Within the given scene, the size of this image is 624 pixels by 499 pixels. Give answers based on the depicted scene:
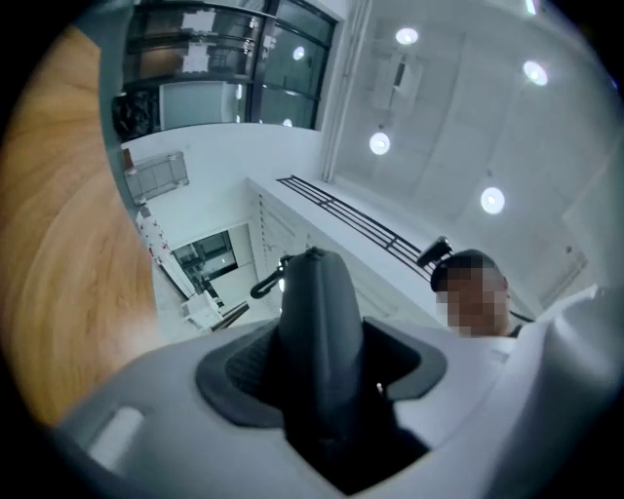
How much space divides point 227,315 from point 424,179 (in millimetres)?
7051

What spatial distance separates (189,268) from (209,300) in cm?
116.7

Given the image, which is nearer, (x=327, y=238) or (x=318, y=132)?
(x=327, y=238)

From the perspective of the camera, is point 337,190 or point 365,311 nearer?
point 365,311

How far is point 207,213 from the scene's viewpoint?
8.194 feet

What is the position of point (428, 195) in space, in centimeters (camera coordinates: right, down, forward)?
(282.4, -134.2, 314.0)

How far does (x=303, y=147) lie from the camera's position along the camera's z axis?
3200mm

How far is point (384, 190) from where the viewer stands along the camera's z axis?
3.66 m

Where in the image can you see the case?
(317,322)

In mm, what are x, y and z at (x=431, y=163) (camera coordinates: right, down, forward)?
(2764, -2067, 2774)

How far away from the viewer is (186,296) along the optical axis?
289.3cm

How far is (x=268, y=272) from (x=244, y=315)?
200.2 centimetres

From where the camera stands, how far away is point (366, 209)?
3149mm

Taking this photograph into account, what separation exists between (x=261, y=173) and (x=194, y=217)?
1647mm

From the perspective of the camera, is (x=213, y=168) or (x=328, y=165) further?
(x=328, y=165)

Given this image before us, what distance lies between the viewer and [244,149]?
231.6cm

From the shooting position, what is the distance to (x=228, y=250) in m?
3.79

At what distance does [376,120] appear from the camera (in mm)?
2895
